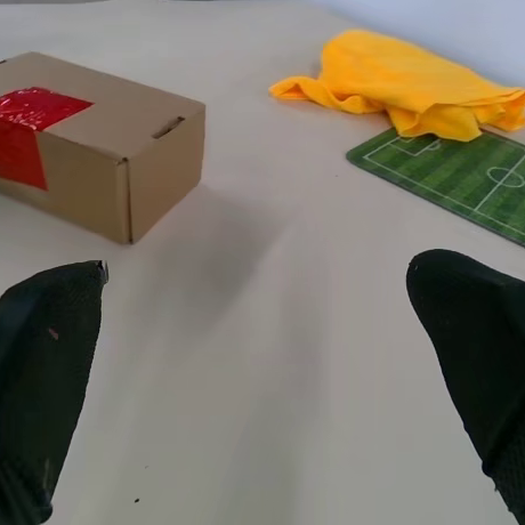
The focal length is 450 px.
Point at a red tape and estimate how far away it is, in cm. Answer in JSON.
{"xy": [5, 124], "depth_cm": 25.2}
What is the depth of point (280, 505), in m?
0.167
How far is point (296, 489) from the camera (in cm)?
17.2
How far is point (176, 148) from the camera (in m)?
0.276
